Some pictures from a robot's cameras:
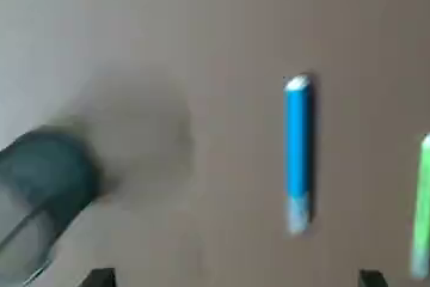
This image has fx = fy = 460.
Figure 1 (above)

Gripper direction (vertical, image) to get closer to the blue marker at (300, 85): up.
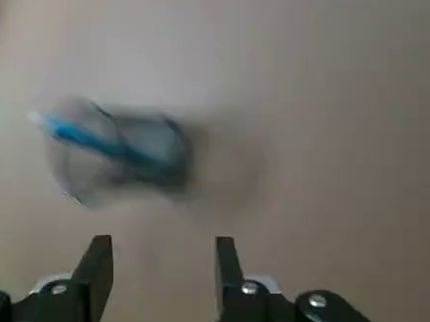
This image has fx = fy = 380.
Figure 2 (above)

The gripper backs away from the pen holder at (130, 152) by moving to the right.
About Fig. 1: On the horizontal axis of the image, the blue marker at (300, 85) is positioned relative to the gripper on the right.
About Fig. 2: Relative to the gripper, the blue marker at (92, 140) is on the left.
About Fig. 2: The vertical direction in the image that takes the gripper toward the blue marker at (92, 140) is up.
